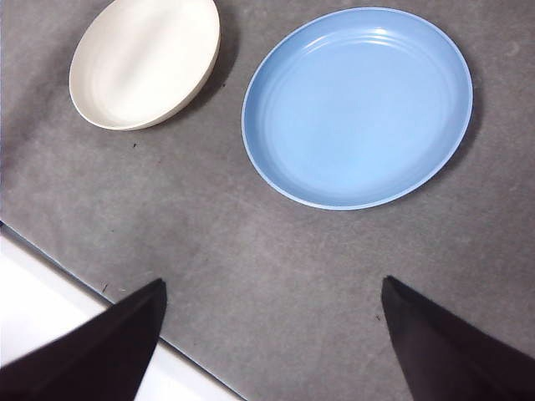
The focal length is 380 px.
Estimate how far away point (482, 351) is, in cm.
7.8
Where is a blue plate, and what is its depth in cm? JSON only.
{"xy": [359, 105], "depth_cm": 35.3}
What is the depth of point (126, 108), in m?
0.440
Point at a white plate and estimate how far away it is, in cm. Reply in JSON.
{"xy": [144, 63], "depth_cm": 45.7}
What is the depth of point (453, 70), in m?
0.319
